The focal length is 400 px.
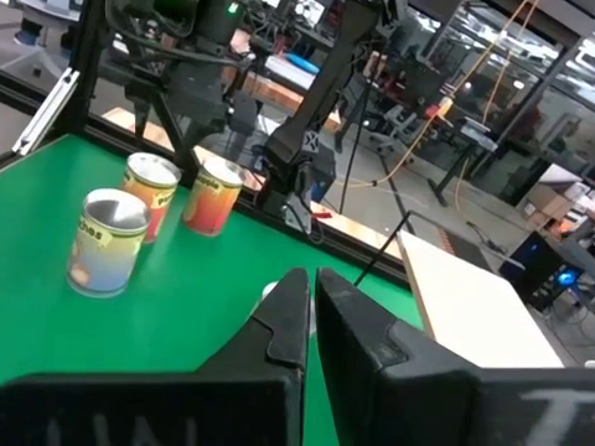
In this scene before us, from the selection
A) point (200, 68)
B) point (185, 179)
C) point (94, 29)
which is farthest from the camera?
point (185, 179)

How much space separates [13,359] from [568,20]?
5566 millimetres

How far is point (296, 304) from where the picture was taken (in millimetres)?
81

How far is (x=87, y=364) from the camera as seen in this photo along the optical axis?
36.4 centimetres

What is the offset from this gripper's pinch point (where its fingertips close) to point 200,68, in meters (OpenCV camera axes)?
(-0.108, -0.182, 0.311)

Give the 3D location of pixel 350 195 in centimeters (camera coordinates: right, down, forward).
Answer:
(43.1, -23.1, 337.5)

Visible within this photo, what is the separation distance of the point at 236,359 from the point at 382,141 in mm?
5040

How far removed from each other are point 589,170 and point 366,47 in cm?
529.6

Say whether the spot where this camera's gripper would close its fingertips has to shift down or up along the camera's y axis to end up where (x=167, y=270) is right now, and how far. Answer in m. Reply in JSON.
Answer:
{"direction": "down", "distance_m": 0.043}

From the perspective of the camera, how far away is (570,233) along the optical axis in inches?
152.73

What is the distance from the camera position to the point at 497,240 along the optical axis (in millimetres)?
4113

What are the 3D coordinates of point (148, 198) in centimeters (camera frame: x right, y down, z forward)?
(-18.6, -3.0, 49.3)

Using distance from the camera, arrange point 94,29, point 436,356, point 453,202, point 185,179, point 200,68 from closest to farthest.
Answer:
point 436,356, point 200,68, point 94,29, point 185,179, point 453,202

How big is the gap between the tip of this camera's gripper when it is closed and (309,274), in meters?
0.566

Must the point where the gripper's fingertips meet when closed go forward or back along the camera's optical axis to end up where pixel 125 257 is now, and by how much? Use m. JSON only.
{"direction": "forward", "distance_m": 0.297}

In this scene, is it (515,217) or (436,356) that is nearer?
(436,356)

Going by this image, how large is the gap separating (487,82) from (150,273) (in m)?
5.045

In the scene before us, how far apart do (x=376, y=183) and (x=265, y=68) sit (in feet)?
7.402

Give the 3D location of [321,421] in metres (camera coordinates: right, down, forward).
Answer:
(0.026, 0.218, 0.442)

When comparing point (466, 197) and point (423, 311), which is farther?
point (466, 197)

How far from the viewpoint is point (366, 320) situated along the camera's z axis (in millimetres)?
75

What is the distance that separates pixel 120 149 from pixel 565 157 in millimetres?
5357

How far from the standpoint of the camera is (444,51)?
4.582 meters

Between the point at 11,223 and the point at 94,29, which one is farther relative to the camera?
the point at 94,29

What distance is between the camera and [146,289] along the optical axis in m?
0.475

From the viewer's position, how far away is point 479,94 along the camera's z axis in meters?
4.714

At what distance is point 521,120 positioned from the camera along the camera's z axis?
188.14 inches
